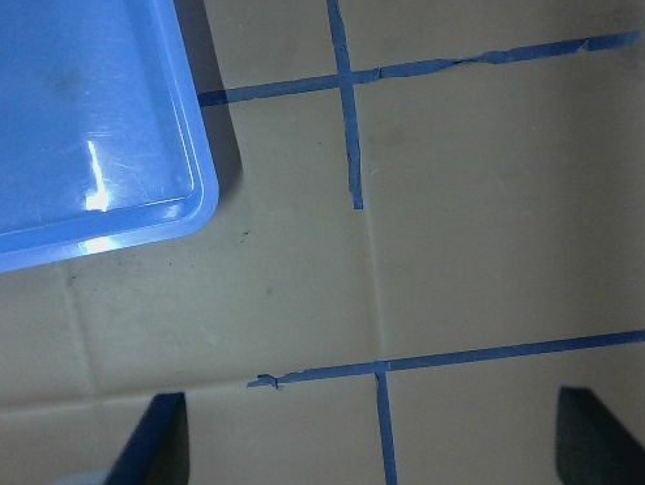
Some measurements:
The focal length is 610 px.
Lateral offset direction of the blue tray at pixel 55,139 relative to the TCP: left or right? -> Left
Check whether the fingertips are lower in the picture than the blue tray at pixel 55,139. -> Yes
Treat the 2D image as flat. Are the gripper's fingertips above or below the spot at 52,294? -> Below
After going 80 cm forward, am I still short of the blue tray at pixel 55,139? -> No
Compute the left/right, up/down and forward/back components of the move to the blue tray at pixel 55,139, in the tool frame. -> Left: 22.1 cm, up: 5.8 cm, forward: 31.9 cm
